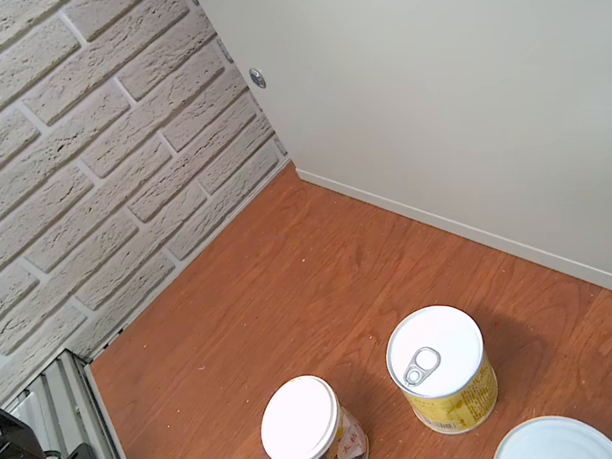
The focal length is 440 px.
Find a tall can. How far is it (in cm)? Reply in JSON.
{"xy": [441, 371], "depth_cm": 32.5}
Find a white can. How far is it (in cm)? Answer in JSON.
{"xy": [550, 450], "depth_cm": 26.2}
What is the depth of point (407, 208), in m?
0.52
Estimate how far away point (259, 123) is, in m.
0.79
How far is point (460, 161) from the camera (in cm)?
39.0
